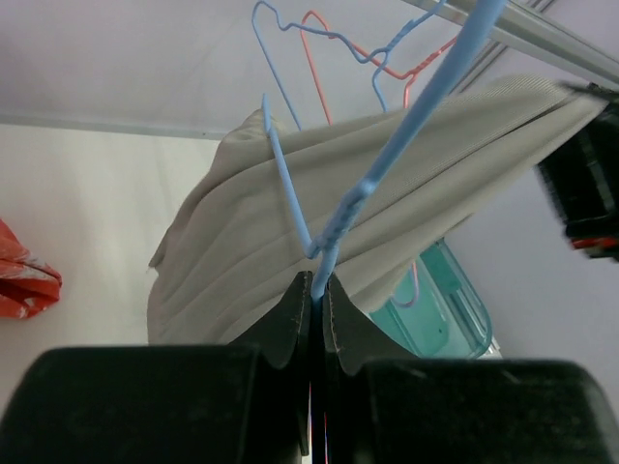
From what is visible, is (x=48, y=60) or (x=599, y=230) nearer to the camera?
(x=599, y=230)

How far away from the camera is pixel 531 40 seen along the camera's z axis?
1.249ft

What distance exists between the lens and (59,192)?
21.62 inches

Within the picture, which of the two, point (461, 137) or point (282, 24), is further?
point (282, 24)

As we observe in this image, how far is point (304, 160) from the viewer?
207mm

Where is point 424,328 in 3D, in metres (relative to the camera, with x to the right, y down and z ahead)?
(0.226, 0.197, 0.776)

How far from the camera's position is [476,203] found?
172mm

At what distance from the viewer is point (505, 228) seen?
86.4 centimetres

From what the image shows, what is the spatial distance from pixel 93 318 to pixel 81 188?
20.7 cm

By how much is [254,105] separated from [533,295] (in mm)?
725

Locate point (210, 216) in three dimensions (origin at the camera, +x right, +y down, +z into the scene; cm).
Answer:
(-6.2, -1.0, 22.4)

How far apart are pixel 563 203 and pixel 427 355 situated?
60.3cm

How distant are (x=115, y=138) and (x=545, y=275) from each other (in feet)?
2.922

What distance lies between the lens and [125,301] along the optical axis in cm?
51.8

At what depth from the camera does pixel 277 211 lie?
0.211 meters

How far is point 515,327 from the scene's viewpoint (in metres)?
0.868

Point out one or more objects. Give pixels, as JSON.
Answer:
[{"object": "light blue wire hanger", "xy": [319, 232]}, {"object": "trousers", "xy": [290, 222]}]

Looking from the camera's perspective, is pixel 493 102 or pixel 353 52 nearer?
pixel 493 102
